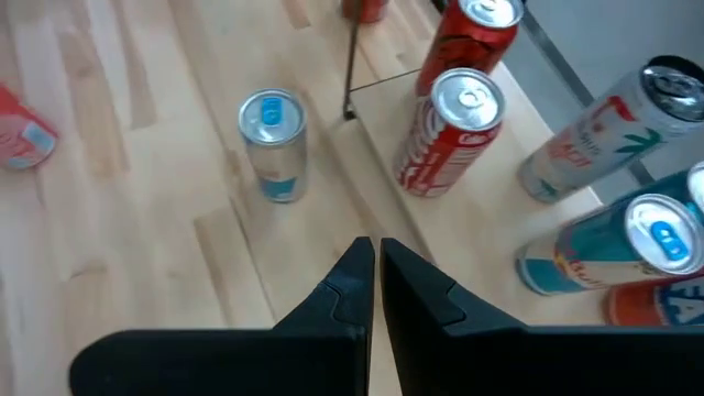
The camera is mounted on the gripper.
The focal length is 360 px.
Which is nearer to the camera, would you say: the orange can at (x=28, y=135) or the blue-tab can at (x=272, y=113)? The blue-tab can is nearer.
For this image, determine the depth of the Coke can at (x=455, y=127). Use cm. I'd say 24.9 centimeters.
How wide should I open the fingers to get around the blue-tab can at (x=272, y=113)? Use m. Approximately 0.048 meters.
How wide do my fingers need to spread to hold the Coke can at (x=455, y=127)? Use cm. Probably around 5.9 centimeters.
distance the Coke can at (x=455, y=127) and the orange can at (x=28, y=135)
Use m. About 0.403 meters apart.
